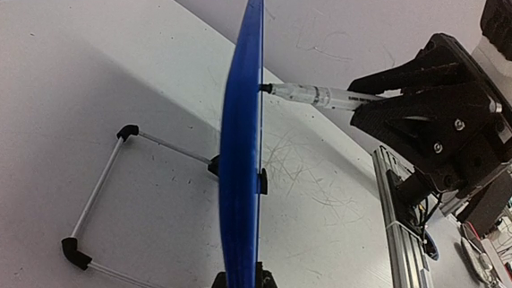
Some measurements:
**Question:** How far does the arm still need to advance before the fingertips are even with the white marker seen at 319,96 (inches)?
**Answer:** 2.7 in

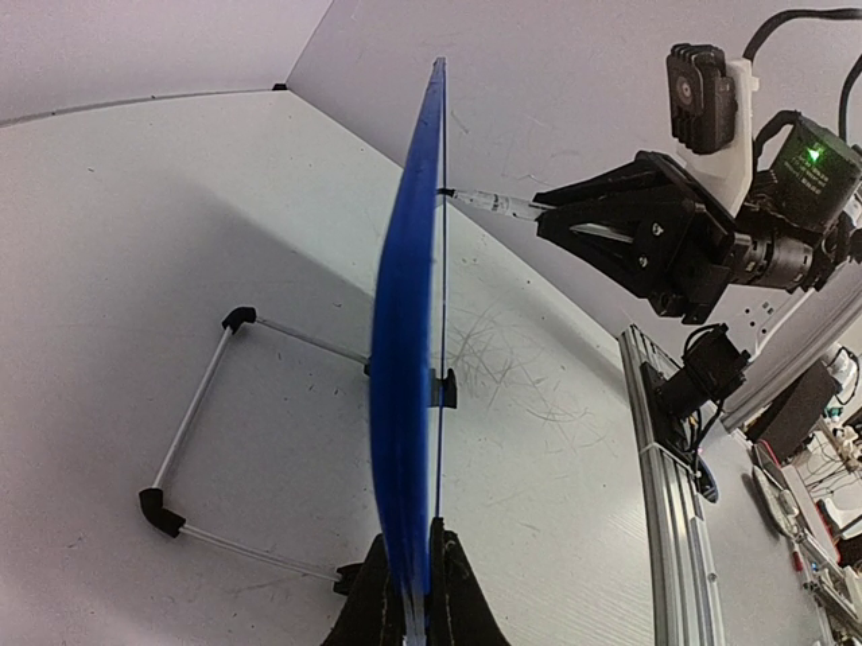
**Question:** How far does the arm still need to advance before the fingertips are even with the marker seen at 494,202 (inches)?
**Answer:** 6.8 in

